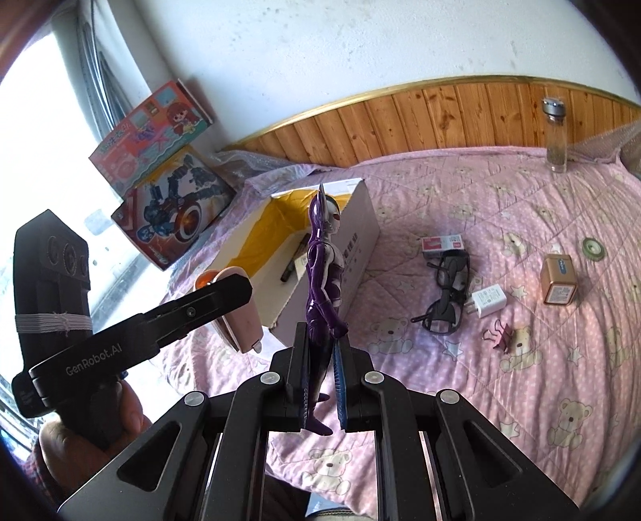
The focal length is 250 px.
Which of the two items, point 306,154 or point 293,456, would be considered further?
point 306,154

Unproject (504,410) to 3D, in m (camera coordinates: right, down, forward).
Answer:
(0.198, 0.153, 0.171)

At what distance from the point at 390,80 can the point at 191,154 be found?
0.80 metres

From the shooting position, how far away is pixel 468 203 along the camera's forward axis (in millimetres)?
423

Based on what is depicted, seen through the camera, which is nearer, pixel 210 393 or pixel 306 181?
pixel 210 393

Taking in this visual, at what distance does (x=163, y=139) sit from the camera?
0.76m

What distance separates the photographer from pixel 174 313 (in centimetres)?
9.9

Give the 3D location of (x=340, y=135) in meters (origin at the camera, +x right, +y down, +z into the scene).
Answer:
(0.075, -0.428, 0.730)

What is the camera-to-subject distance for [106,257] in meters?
3.43

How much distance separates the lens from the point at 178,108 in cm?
74.9

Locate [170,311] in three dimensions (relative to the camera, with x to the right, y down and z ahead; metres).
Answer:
(-0.068, 0.021, 0.098)

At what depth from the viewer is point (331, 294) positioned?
0.369 feet

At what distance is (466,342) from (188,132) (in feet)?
3.67

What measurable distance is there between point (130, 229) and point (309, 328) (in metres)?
0.93

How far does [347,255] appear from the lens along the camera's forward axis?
13.78 inches

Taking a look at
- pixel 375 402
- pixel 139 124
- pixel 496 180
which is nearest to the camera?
pixel 375 402

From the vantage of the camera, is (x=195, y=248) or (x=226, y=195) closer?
(x=195, y=248)

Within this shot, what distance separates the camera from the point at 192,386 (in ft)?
1.20

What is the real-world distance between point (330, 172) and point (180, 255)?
2.068 ft

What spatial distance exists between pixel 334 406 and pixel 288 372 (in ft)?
0.75

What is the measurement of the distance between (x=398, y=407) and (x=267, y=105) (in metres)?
0.95

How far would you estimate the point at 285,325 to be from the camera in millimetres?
251

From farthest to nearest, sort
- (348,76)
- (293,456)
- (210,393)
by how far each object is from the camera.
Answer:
(348,76)
(210,393)
(293,456)
